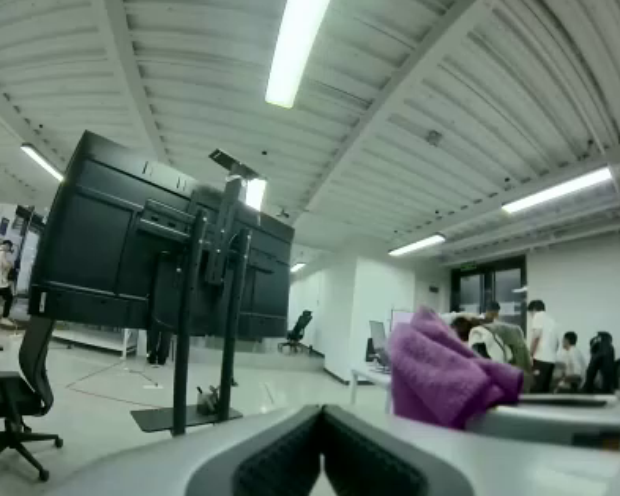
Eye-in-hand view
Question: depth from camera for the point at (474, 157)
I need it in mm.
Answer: about 2168 mm

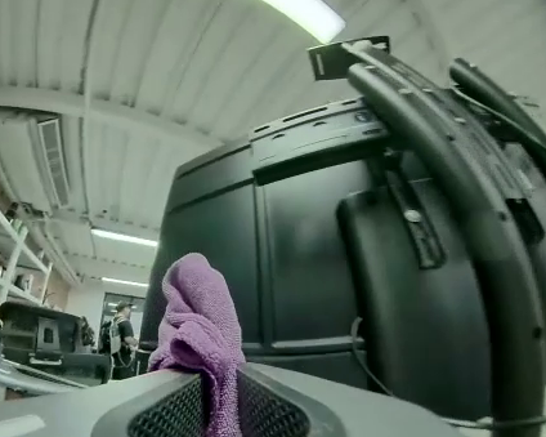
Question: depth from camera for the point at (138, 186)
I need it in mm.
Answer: about 2091 mm

